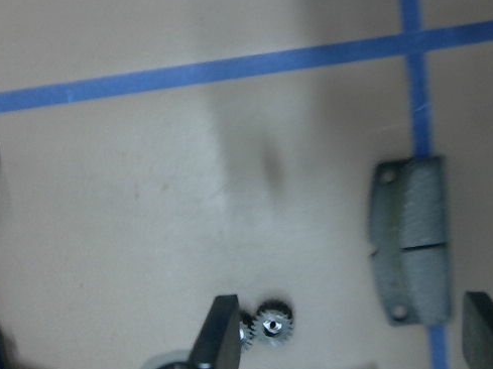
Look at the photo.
Operator: how wide would u say the gear at (x=273, y=324) is
Options: 4.6 cm | 9.6 cm | 2.2 cm | 1.1 cm
Robot: 2.2 cm
Operator: What's the camera depth reading for the gear at (x=273, y=324)?
Options: 45.4 cm | 25.4 cm
Robot: 25.4 cm
